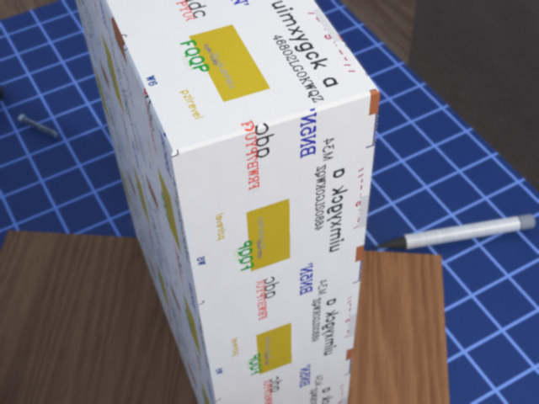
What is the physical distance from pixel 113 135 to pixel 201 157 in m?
0.203

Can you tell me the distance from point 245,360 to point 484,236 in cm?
23.1

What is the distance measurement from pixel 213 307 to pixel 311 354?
0.211 feet

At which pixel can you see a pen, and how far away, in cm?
(461, 232), 46.4 cm

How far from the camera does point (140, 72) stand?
0.701 feet

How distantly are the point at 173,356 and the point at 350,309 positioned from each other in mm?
167

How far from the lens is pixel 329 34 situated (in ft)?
0.727

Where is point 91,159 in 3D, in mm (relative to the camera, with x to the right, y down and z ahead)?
(-116, -28, 522)

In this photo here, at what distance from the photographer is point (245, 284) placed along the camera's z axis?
249mm

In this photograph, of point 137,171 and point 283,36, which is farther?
point 137,171

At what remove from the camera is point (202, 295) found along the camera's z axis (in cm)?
24.5

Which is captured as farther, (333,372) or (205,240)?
(333,372)

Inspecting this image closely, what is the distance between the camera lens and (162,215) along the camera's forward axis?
0.880 ft

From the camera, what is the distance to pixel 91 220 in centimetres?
49.0

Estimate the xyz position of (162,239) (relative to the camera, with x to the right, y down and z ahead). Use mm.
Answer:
(-40, 14, 299)

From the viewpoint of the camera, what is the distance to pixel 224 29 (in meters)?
0.224

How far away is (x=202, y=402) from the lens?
0.376 metres

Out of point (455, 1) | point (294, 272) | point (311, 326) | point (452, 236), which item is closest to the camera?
point (294, 272)
